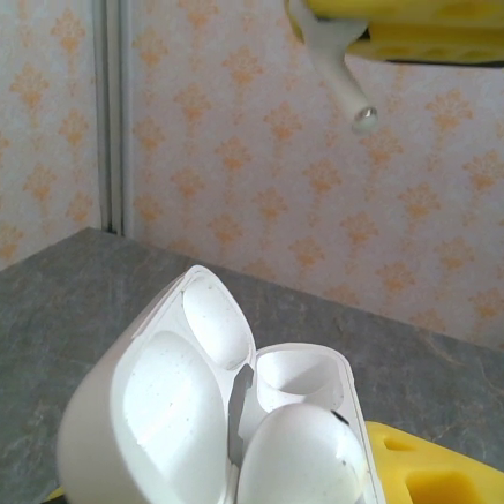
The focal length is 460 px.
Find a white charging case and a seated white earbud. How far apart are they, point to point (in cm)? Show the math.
White charging case: at (145, 469), depth ≈ 4.8 cm
Seated white earbud: at (305, 475), depth ≈ 5.0 cm
Difference in the image plane ≈ 1.7 cm
Depth difference = 5.0 - 4.8 = 0.2 cm
Straight-line distance = √(difference in the image plane² + depth difference²) = √(1.7² + 0.2²) = 1.7 cm
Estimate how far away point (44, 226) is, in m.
0.649
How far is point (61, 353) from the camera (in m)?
0.481
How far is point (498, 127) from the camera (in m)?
0.566
